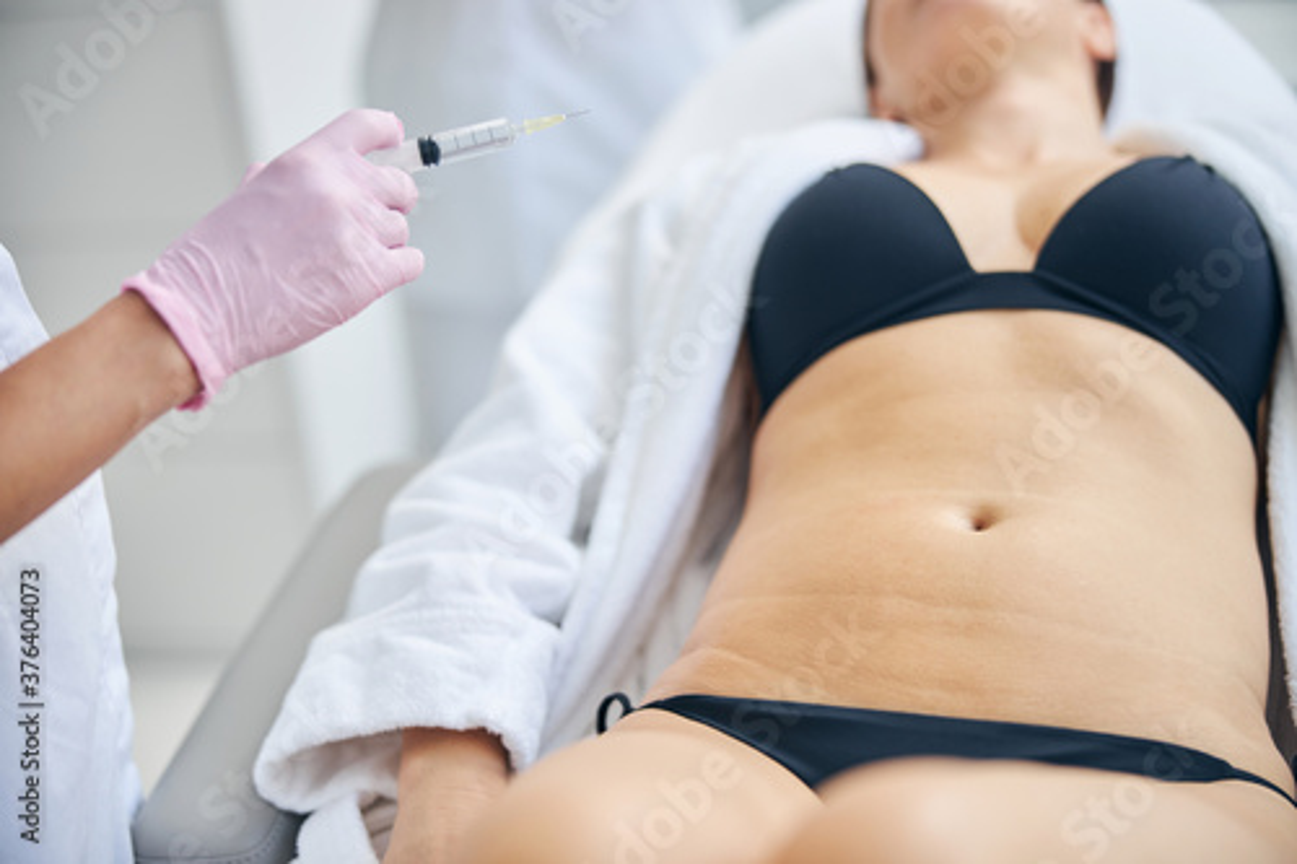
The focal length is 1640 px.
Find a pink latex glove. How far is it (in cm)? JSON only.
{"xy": [289, 252], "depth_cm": 75.0}
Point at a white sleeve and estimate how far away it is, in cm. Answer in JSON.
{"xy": [478, 543], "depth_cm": 99.5}
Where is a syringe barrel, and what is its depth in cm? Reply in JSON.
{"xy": [475, 141], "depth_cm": 84.4}
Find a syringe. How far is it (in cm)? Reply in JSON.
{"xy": [463, 144], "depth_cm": 84.2}
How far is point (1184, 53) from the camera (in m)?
1.314
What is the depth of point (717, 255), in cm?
109.3
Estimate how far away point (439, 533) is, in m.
1.001
